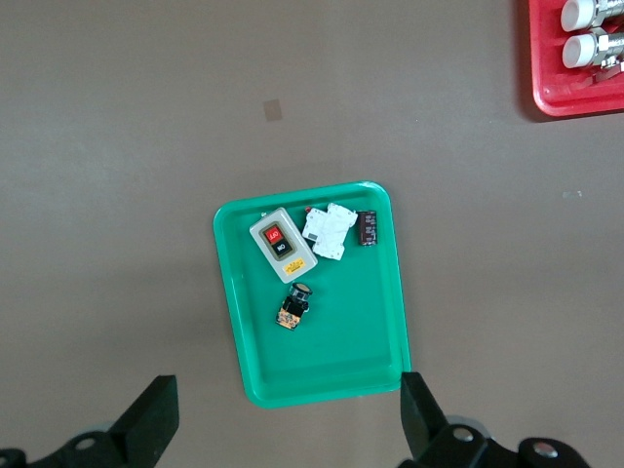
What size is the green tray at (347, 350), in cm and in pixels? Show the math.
Real size ~ 32.9 cm
Opposite edges: (298, 191), (329, 399)
Size in the image = sqrt((329 - 298)**2 + (399 - 191)**2) = 210 px
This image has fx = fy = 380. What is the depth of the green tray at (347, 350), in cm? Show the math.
Distance from the camera = focal length * real size / size in the image = 380 * 32.9 / 210 = 59.5 cm
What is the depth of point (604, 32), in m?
0.53
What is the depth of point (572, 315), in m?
0.61
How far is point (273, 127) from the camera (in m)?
0.56
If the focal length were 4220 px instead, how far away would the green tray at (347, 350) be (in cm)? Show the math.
Distance from the camera = focal length * real size / size in the image = 4220 * 32.9 / 210 = 661.1 cm
